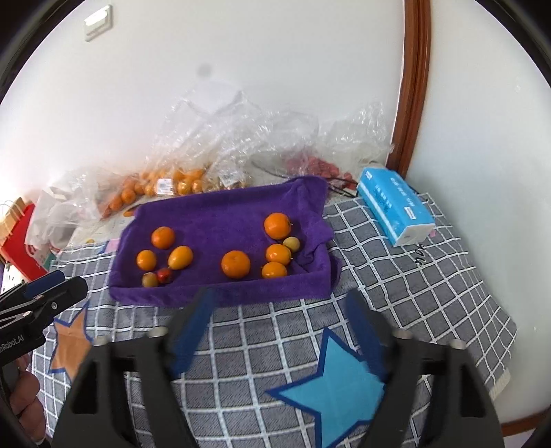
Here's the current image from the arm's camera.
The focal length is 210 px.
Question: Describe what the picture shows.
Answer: A gripper reaches over a dark grid-patterned cloth with star shapes, where orange and other small fruits sit on a purple towel near clear bags of fruit and a blue packet.

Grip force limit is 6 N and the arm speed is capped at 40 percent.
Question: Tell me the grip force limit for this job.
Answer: 6 N

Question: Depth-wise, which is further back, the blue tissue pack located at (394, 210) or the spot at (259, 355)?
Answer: The blue tissue pack located at (394, 210).

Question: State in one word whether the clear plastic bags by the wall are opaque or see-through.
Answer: See-through

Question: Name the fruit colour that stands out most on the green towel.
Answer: Orange, but the towel is purple.

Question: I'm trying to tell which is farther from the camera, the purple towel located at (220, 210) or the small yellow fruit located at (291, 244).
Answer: Looks like the purple towel.

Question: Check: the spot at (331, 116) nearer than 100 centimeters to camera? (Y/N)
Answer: Y

